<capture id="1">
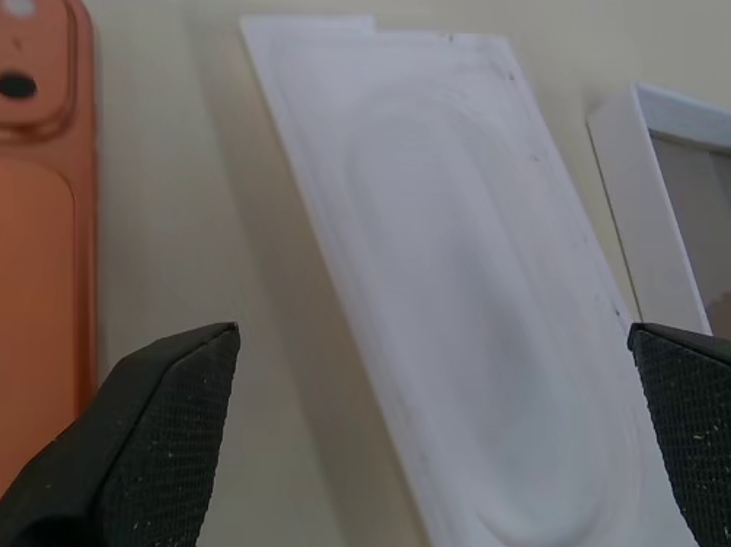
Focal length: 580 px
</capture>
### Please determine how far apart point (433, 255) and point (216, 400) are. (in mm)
81

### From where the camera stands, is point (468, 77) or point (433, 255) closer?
point (433, 255)

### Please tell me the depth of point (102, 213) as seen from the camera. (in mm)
120

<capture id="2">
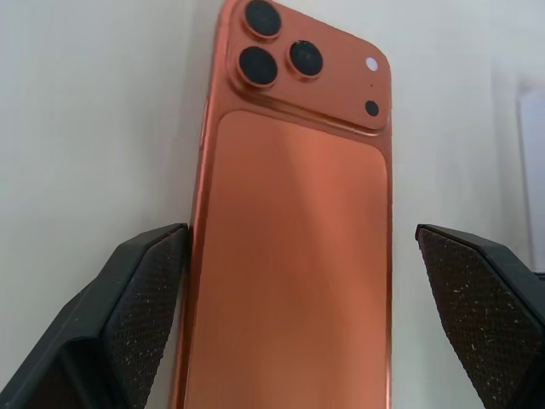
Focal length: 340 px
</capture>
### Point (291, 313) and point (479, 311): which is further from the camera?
point (291, 313)

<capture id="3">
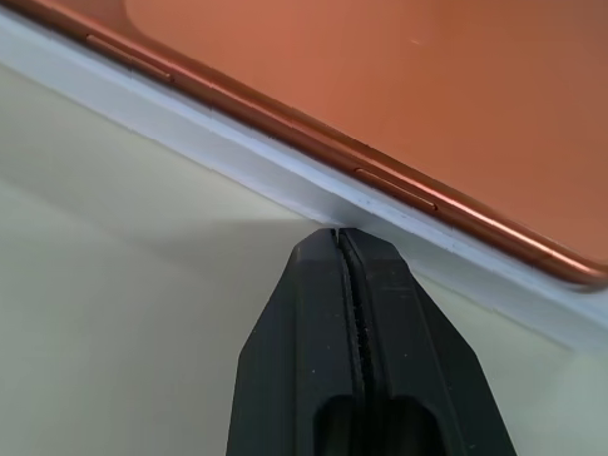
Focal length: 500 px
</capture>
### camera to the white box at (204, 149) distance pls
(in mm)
94

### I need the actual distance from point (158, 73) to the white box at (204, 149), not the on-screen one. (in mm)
17

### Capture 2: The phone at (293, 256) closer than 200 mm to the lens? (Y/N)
Y

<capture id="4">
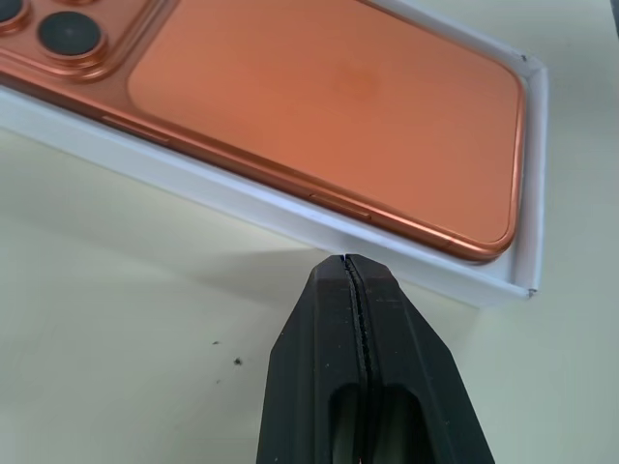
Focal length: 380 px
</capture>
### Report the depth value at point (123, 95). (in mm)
96

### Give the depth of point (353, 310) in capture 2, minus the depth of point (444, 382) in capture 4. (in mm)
52

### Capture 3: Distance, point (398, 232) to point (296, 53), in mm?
38

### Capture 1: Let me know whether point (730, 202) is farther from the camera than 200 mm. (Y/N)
Y

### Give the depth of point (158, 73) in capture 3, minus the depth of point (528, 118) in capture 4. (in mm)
-46

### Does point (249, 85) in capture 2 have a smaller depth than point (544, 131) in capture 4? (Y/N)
Y

